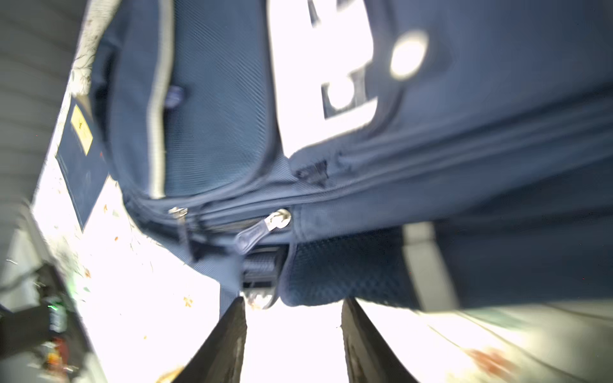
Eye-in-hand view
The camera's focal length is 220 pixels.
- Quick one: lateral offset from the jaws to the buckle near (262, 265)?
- Just about 0.020 meters to the left.
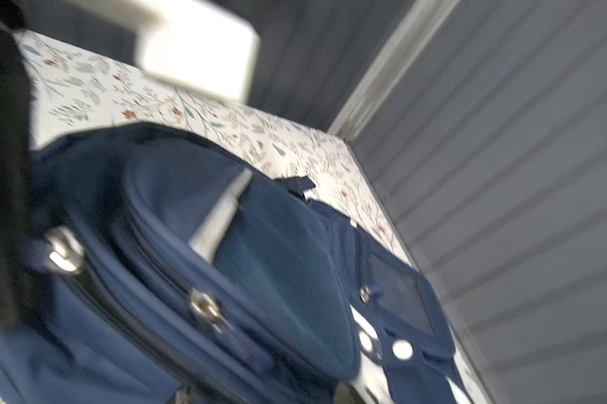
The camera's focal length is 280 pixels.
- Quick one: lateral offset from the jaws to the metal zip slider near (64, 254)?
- Just about 0.076 meters to the left.
